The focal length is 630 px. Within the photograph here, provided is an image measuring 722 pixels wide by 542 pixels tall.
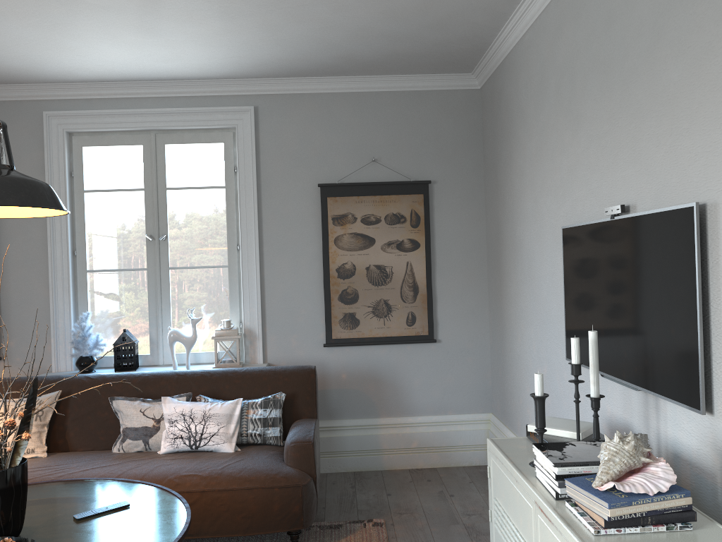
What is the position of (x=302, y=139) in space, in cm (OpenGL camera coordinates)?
(-41, 89, -438)

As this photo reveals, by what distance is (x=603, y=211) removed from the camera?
2480 mm

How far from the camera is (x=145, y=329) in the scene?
4.38 meters

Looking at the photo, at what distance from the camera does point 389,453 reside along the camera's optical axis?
436 centimetres

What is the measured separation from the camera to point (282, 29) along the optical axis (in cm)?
343

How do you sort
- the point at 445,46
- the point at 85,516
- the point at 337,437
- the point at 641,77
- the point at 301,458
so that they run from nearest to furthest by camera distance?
the point at 641,77 < the point at 85,516 < the point at 301,458 < the point at 445,46 < the point at 337,437

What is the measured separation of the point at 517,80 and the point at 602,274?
1.57 metres

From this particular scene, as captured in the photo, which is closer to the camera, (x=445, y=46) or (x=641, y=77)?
(x=641, y=77)

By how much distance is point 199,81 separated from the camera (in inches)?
169

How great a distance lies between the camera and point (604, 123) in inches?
96.3

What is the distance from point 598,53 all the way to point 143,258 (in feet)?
10.6

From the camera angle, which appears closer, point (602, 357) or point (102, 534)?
point (102, 534)

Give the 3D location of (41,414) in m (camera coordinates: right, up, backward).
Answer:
(-1.82, -0.84, -3.55)

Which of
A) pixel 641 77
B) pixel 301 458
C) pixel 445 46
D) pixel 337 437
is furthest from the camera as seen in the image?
pixel 337 437

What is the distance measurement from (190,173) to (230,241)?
0.56 meters

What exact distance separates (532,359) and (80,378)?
105 inches

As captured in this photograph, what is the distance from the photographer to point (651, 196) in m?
2.11

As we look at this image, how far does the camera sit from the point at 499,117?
156 inches

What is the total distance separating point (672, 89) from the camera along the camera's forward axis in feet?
6.41

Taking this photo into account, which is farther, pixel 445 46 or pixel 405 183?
pixel 405 183

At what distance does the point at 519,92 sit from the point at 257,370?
7.35 ft

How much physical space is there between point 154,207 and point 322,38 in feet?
5.60

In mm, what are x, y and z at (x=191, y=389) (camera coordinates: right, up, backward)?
(-1013, -734, -3735)
